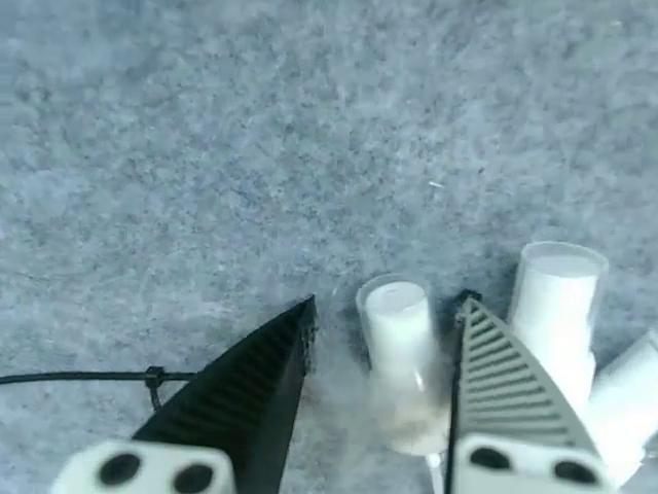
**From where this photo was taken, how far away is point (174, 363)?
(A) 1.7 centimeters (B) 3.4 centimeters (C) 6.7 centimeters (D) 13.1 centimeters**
(D) 13.1 centimeters

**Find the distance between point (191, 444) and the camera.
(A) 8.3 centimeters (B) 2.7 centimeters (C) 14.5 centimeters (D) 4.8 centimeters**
(A) 8.3 centimeters

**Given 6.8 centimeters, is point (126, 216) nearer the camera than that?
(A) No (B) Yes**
(A) No

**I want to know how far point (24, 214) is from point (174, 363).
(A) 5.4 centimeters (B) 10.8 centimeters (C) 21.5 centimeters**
(A) 5.4 centimeters

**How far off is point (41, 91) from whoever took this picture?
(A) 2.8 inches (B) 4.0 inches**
(B) 4.0 inches

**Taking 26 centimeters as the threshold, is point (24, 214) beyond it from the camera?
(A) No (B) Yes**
(A) No

